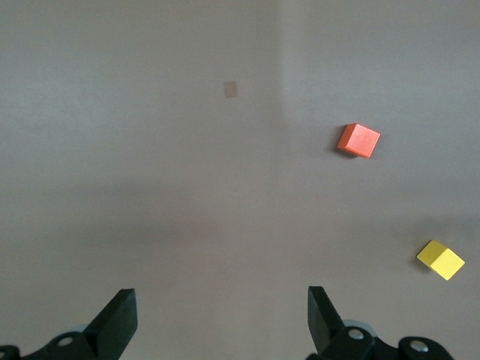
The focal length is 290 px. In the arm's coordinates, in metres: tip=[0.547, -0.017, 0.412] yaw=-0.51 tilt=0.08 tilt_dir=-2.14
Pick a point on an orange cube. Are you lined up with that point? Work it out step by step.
Orange cube: pixel (358, 139)
Spot straight below the gripper: (238, 178)
Gap right in the image ≈ 0.219 m
Gap up in the image ≈ 0.074 m
Image right, in the arm's axes = (cos(yaw), sin(yaw)) = (cos(-0.51), sin(-0.51)) = (0.873, -0.488)
Image up, in the arm's axes = (-sin(yaw), cos(yaw)) = (0.488, 0.873)
Move = gap right * image right + gap up * image up = 0.219 * (0.873, -0.488) + 0.074 * (0.488, 0.873) = (0.227, -0.042) m
New position = tip + move = (0.547, -0.017) + (0.227, -0.042) = (0.774, -0.059) m
Length of the move = sqrt(0.227^2 + (-0.042)^2) = 0.231 m
Lined up (within 0.02 m)? 0.231 >= 0.02, so no
